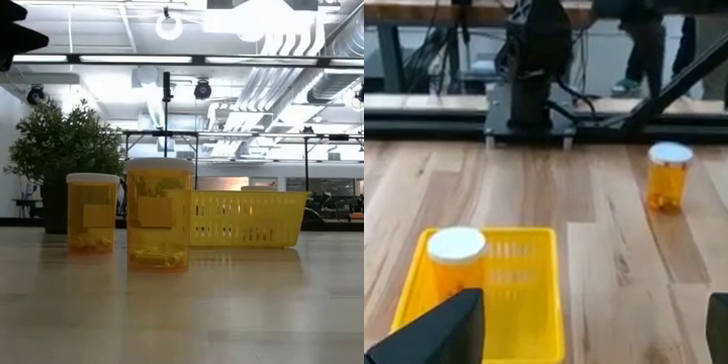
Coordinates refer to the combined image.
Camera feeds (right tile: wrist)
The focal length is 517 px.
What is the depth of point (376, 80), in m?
1.984
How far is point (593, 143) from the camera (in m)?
0.729
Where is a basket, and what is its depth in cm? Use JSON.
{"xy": [507, 336], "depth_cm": 41.4}
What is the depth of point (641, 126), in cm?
73.1
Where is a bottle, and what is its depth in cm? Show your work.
Pixel: (670, 175)
Opposite edges: (670, 142), (670, 210)
Apparent span = 210 − 142 = 68 px
True span ≈ 7.7 cm
Depth = focal length × true span / apparent span = 517 × 7.7 / 68 = 58.5 cm
